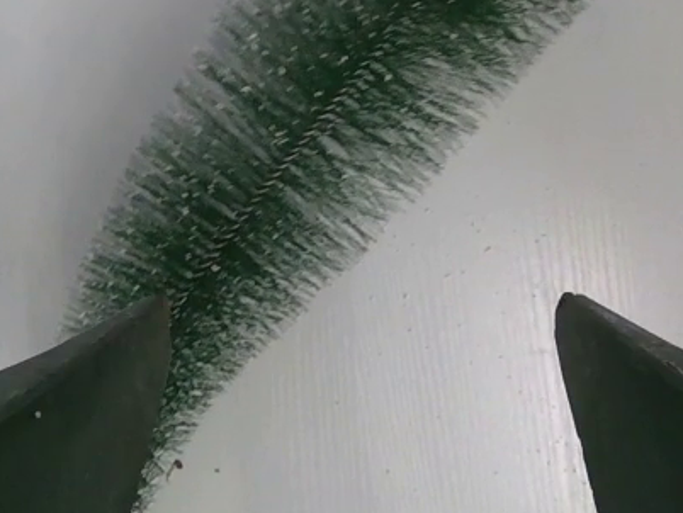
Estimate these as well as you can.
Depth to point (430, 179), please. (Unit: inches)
Around 13.8 in.
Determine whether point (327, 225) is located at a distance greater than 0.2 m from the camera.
Yes.
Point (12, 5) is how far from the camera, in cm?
Around 34.2 cm.
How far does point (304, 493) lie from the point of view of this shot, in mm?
Around 352 mm.
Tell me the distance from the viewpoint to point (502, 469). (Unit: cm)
Around 35.5 cm.
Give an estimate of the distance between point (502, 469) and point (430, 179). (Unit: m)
Around 0.160 m.
